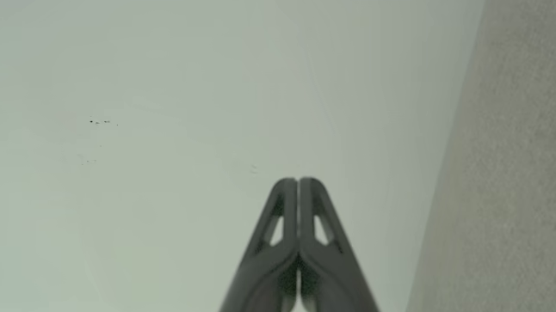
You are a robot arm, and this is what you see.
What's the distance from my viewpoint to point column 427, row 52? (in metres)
0.575 m

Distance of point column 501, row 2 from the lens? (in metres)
0.275 m

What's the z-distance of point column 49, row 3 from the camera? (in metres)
0.550 m

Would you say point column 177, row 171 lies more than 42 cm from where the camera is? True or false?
true

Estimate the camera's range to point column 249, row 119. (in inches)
24.0 in

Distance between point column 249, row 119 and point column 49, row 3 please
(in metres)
0.296 m

